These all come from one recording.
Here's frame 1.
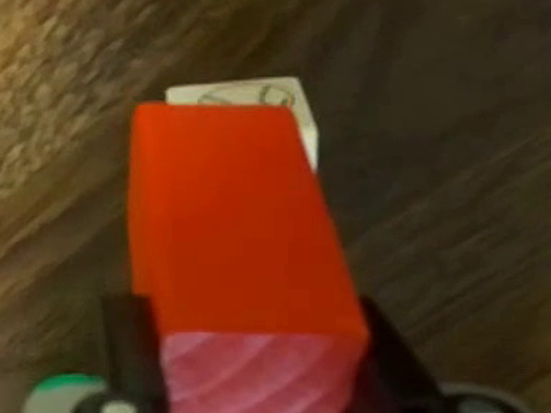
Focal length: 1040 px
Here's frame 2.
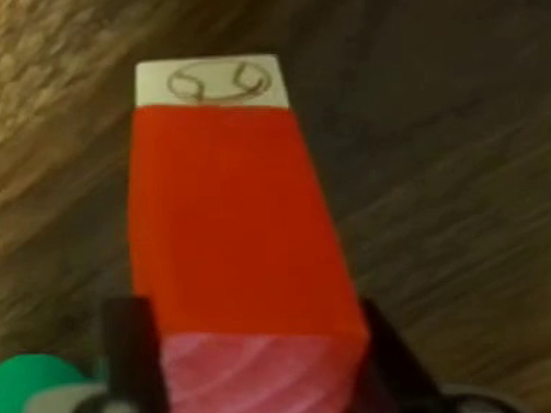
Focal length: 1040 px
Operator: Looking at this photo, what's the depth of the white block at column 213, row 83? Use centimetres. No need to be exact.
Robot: 21 cm
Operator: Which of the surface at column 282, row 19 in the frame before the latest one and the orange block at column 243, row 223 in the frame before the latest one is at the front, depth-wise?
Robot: The orange block at column 243, row 223 in the frame before the latest one
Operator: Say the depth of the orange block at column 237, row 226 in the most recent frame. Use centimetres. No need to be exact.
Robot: 17 cm
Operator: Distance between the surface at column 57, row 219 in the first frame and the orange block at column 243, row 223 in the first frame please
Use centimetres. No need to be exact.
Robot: 10 cm
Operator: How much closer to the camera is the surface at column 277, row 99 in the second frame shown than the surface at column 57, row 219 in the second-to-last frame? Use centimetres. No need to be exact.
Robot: 5 cm
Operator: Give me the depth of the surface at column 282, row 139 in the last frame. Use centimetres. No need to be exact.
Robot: 19 cm
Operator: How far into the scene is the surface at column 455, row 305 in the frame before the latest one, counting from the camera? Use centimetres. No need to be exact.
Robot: 28 cm
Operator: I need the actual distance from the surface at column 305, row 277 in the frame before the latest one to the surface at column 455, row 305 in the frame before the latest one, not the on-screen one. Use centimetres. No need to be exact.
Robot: 13 cm
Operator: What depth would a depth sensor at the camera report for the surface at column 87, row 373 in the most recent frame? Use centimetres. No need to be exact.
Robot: 27 cm
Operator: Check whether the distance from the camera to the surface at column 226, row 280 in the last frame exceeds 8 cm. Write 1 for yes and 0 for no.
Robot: 1
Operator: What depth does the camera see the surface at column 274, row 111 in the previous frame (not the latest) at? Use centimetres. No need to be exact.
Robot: 20 cm
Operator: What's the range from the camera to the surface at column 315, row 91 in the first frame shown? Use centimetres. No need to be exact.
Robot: 25 cm
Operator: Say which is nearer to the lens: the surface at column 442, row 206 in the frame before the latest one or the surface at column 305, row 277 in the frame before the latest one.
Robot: The surface at column 305, row 277 in the frame before the latest one
